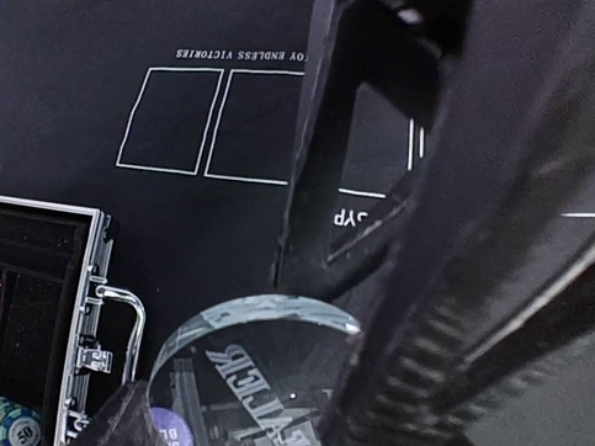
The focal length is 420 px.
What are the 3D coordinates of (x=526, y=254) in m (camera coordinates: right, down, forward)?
(0.026, 0.004, 0.042)

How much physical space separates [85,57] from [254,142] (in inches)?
7.98

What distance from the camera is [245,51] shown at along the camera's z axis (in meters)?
0.328

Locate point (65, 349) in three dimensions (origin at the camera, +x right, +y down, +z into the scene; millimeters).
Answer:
(-152, 87, 242)

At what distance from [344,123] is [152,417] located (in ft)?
0.265

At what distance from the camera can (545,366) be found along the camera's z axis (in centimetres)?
5.8

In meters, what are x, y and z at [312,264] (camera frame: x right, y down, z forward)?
(0.004, 0.010, 0.101)

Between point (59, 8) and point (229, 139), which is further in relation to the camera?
point (59, 8)

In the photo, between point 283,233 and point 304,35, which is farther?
point 304,35

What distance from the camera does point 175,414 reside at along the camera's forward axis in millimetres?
86

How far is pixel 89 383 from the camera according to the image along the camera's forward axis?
0.264 meters

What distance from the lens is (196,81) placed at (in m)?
0.325

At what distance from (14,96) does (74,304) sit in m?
0.247

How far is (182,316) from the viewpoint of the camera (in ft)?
0.899

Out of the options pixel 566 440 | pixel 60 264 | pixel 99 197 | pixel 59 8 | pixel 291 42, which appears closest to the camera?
pixel 566 440

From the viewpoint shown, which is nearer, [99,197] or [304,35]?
[99,197]

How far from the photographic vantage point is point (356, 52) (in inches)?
3.35

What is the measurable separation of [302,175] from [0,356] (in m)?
0.319

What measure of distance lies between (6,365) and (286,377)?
304 mm

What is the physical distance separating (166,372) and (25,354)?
26.9 centimetres

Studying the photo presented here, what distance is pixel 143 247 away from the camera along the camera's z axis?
0.290 metres

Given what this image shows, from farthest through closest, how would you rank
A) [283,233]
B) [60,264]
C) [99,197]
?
[99,197] → [60,264] → [283,233]

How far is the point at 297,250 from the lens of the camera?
0.098 m
